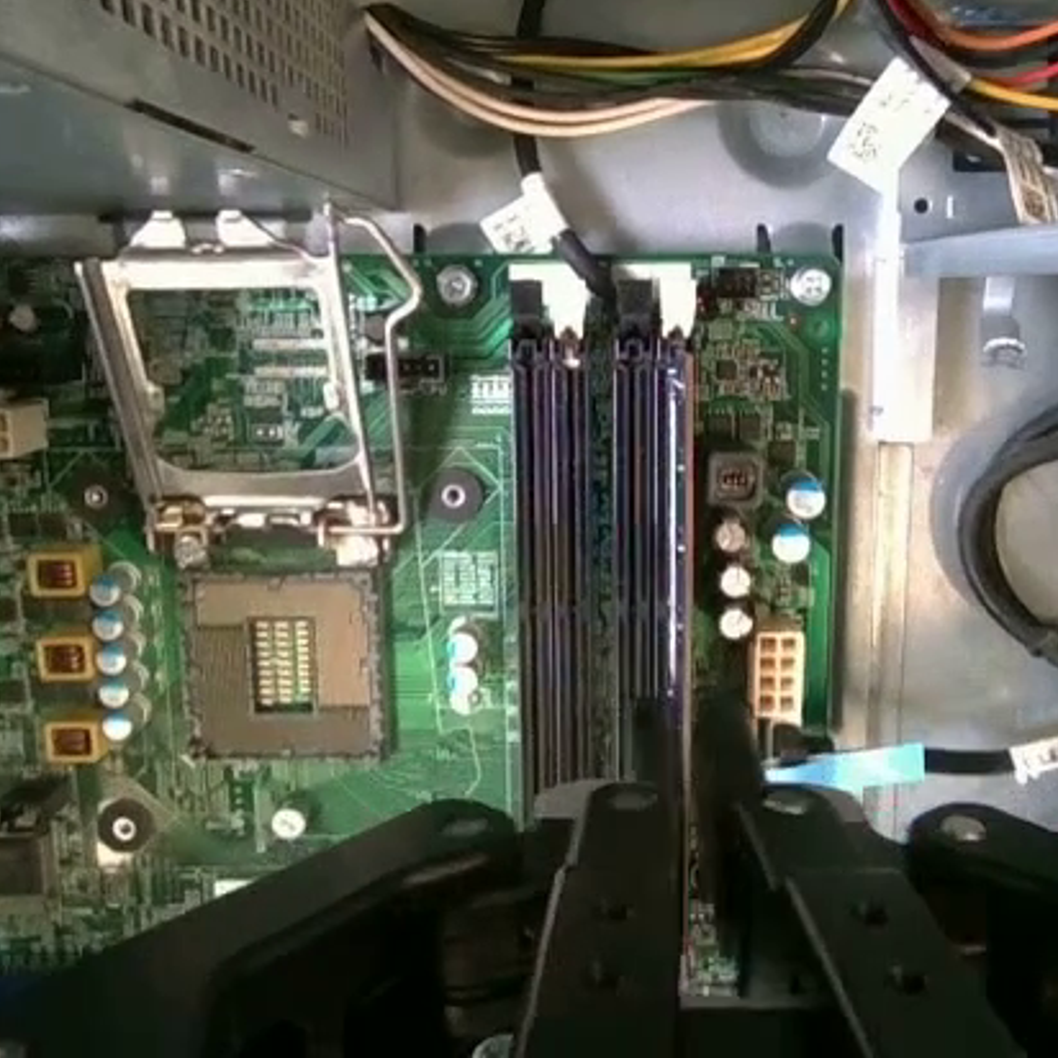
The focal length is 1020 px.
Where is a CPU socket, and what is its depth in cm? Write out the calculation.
Pixel: (273, 658)
Edges: (191, 666), (378, 666)
Apparent size = 378 - 191 = 187 px
Actual size: about 4.0 cm
Distance from the camera = focal length * actual size / apparent size = 1020 * 4.0 / 187 = 21.8 cm
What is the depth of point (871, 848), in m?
0.11
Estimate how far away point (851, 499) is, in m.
0.23
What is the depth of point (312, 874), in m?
0.10
